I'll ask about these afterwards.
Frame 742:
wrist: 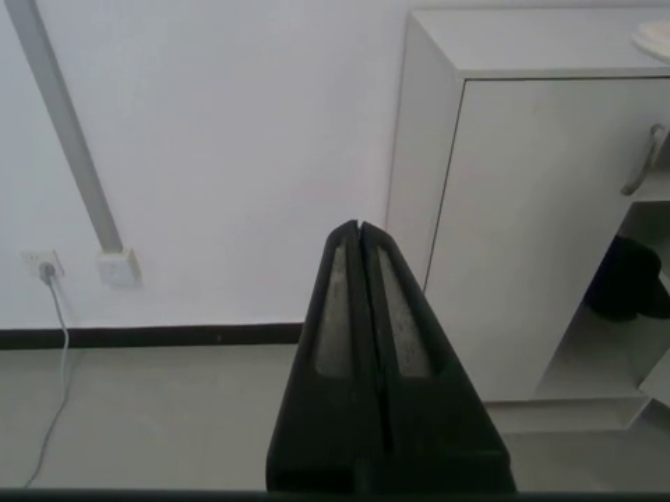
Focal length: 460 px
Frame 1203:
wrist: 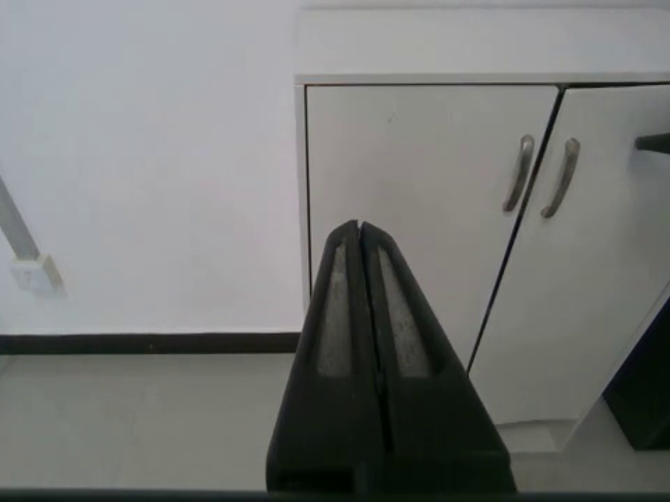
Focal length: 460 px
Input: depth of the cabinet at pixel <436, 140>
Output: 45.1 cm
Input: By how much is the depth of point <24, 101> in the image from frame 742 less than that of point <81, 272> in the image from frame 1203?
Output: 19.2 cm
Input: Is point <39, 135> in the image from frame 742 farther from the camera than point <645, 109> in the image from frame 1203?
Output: yes
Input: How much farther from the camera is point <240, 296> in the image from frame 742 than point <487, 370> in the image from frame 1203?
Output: 29.2 cm
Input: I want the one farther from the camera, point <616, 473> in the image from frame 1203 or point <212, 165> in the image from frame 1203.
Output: point <616, 473> in the image from frame 1203
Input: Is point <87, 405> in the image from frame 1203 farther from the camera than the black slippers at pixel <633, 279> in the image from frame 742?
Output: yes
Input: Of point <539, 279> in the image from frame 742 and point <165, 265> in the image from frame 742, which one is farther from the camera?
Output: point <165, 265> in the image from frame 742
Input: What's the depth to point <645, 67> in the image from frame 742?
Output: 45.5 cm
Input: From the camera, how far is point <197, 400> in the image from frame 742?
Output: 98.8 cm
